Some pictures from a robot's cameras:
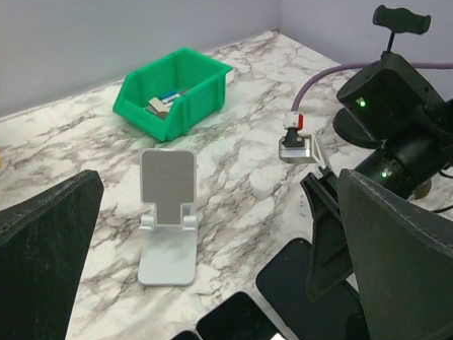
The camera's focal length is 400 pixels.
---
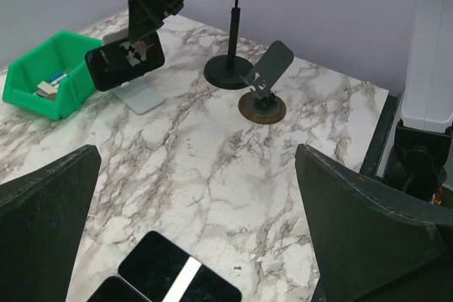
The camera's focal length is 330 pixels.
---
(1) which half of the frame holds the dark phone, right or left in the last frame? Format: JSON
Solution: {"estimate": "left"}
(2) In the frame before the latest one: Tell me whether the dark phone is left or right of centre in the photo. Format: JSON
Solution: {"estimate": "right"}
